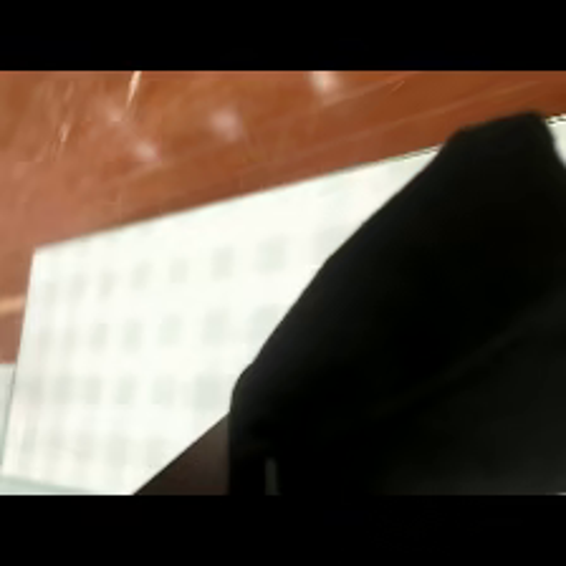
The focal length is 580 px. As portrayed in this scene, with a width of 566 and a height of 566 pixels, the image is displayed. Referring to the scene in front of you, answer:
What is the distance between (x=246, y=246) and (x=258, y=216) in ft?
0.124

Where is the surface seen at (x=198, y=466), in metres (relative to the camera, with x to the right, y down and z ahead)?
(-0.012, 0.039, 0.147)

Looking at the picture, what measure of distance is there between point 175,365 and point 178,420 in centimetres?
6.9

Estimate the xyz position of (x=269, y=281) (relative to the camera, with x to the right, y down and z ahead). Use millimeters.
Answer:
(26, -37, 646)

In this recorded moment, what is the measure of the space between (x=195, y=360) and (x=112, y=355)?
169 millimetres

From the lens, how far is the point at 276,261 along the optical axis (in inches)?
25.36

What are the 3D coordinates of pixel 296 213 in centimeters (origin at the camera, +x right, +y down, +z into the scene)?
(5.6, -11.0, 63.3)

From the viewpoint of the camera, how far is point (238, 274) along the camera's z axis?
2.225ft

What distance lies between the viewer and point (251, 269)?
2.189 ft

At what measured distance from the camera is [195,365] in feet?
2.300

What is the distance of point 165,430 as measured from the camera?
714 mm

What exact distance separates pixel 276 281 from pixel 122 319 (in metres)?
0.272

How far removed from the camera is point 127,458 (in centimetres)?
74.6

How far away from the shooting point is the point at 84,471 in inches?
31.82

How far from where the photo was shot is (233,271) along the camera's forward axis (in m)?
0.683

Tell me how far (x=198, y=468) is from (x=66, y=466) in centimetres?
75.9

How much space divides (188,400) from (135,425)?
99mm

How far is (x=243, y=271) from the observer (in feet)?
2.208
